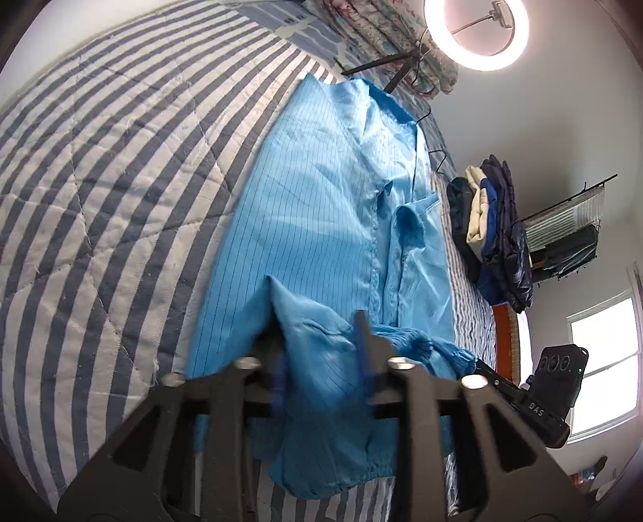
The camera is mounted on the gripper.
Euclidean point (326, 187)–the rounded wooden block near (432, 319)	Not in view.
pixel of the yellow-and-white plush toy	Not found.
